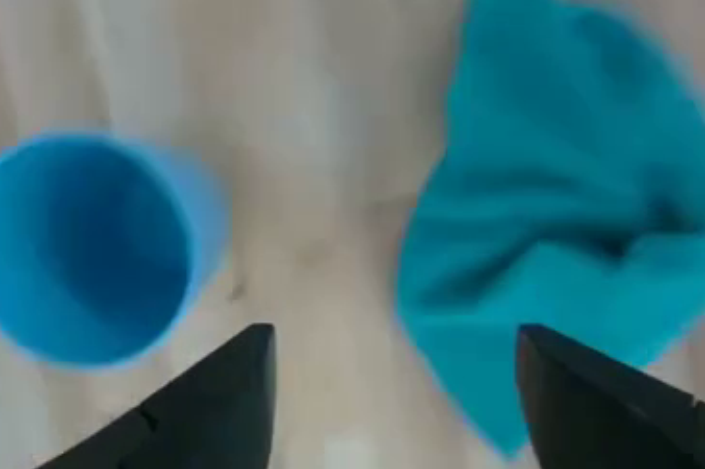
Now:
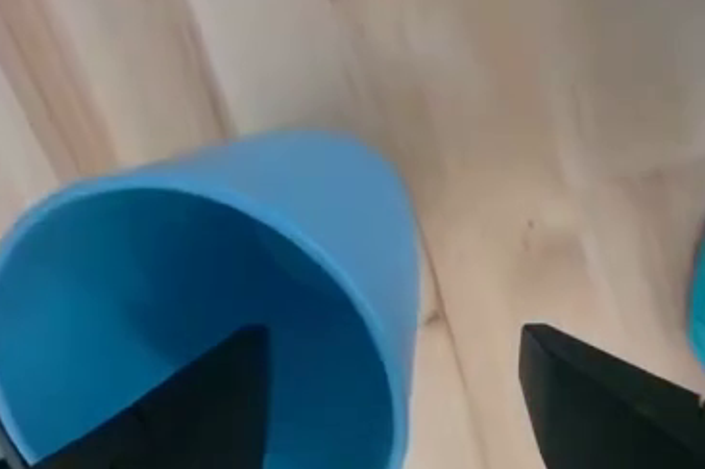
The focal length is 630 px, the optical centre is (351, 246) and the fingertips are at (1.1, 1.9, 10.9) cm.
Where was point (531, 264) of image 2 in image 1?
[305, 258]
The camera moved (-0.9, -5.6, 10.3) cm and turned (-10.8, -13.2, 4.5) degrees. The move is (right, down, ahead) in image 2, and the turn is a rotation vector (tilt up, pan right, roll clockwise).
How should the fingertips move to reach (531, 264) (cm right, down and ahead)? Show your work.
Match in image 1: (305, 258)
Lens distortion: small
Corrected for the turn = (305, 258) rotated by (10.8, 13.2, -4.5) degrees = (448, 135)
Shift in y = 135 - 264 = -129 px
Pixels from centre = 135 - 246 = -111 px
Depth = (focal length × move down - pixels from centre × move ahead) / shift = (630 × (-5.6) - (-111) × 10.3) / (-129) = (-3528 - (-1143.3)) / (-129) = -2384.7 / (-129) = 18.5 cm
Right of the camera = (x - centre x) × depth / focal length = (531 - 351) × 18.5 / 630 = 5.3 cm
Down from the camera = (y - centre y) × depth / focal length = (264 - 246) × 18.5 / 630 = 0.5 cm
Offset = (right, down, depth) - fingertips = (5.3, 0.5, 18.5) - (1.1, 1.9, 10.9) = (4.2, -1.4, 7.6) cm
Between the fingers? no
